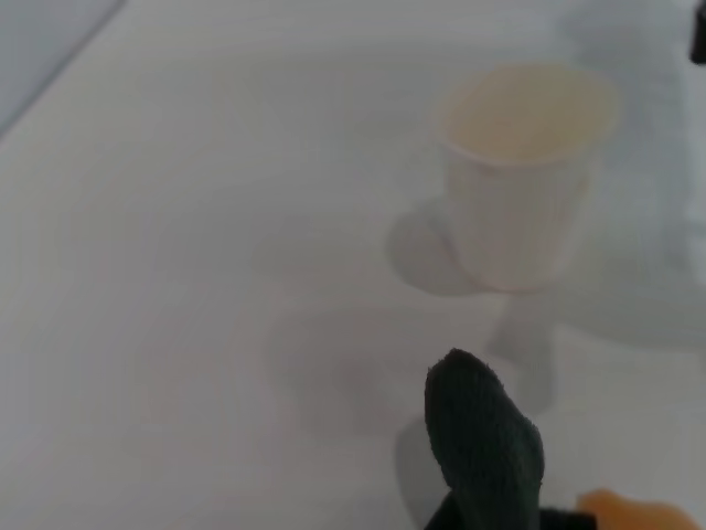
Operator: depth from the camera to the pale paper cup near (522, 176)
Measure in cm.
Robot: around 24.5 centimetres
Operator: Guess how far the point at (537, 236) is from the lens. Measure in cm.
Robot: around 27.4 centimetres
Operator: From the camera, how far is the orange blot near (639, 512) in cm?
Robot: around 22.8 centimetres
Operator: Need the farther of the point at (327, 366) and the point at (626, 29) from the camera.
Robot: the point at (626, 29)
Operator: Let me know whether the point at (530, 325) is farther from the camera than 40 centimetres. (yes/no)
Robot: no
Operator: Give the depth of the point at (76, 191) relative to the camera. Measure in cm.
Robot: around 39.8 centimetres
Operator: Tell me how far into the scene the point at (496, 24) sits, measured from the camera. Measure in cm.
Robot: around 48.2 centimetres
